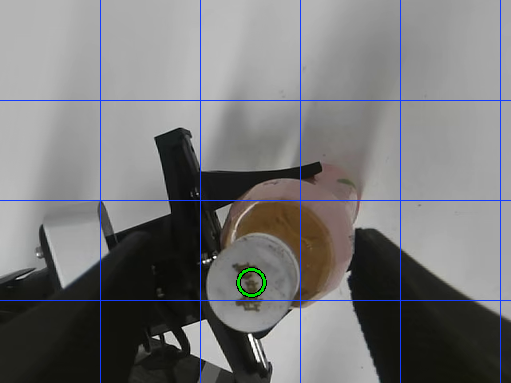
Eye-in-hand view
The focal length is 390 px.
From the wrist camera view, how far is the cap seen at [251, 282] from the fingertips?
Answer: 1.2 cm
